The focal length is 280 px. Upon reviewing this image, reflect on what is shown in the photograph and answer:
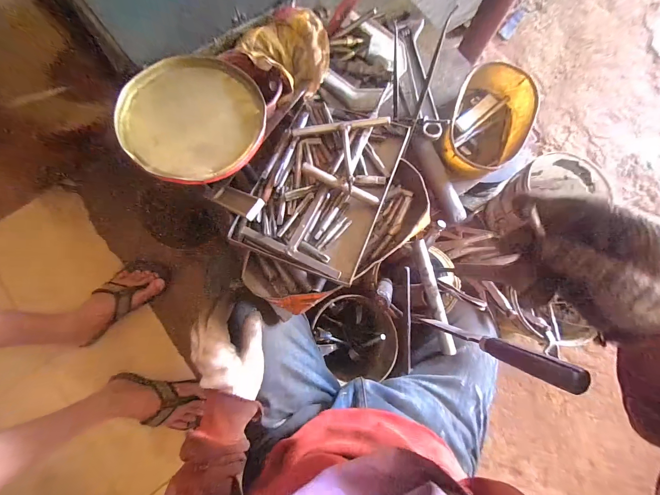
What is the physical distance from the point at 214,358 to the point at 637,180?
1.170m

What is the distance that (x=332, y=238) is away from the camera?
35.7 cm

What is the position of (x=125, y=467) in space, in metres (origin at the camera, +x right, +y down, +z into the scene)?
(-0.517, 0.556, 0.707)

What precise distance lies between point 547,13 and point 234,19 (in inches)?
41.08

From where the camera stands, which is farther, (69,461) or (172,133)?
(69,461)

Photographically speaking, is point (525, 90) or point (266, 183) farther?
point (525, 90)

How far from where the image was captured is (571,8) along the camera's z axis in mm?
892

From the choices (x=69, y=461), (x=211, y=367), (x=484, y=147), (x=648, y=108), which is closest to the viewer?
(x=211, y=367)

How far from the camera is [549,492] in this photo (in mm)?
636

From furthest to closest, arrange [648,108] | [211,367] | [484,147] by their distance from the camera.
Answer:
[648,108] → [484,147] → [211,367]

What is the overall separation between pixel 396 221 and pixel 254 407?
12.66 inches

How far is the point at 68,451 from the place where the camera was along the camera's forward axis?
60.7cm

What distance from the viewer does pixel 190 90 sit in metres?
0.389

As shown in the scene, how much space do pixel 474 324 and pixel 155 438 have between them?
865mm

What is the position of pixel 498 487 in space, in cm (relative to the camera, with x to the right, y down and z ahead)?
(19.9, 28.2, 33.0)

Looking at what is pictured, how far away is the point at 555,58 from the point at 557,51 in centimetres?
2.9

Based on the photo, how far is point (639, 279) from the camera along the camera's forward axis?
0.213m

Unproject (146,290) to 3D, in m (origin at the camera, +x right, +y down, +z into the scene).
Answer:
(-0.435, 0.101, 0.664)

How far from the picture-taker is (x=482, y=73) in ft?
1.659

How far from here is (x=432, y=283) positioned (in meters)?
0.534

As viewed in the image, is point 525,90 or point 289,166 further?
point 525,90

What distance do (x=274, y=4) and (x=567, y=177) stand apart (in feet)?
2.447

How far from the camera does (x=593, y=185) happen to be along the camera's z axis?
652 millimetres
